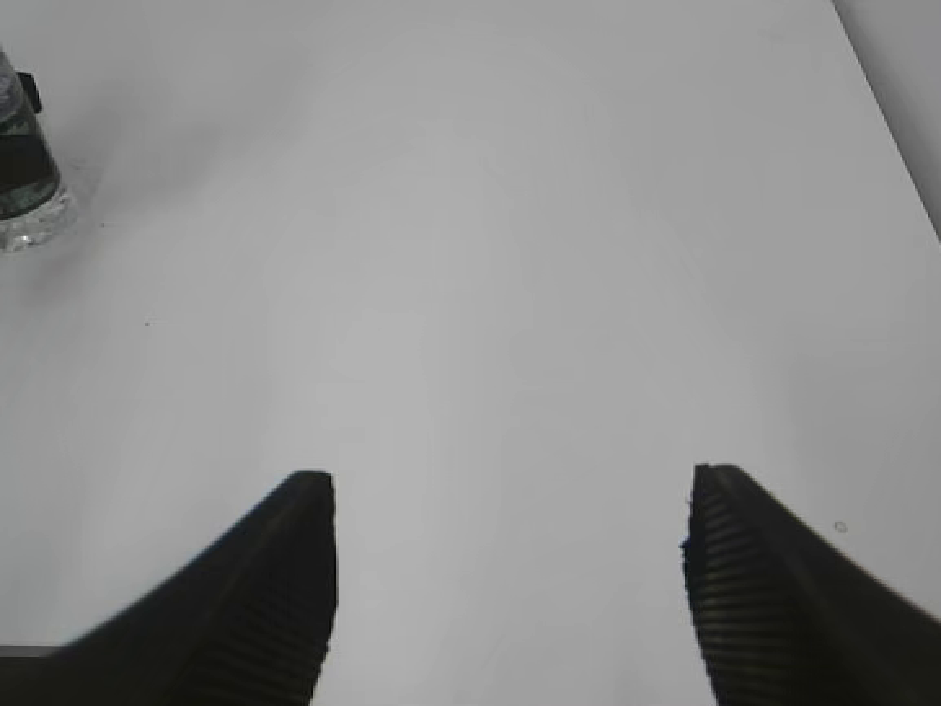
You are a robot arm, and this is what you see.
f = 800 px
1. What's the horizontal offset of the bottle at (25, 172) from the tool tip in this view (cm)?
25 centimetres to the left.
2. Along the approach direction, how far is the bottle at (25, 172) past the fingertips (cm)?
About 33 centimetres.
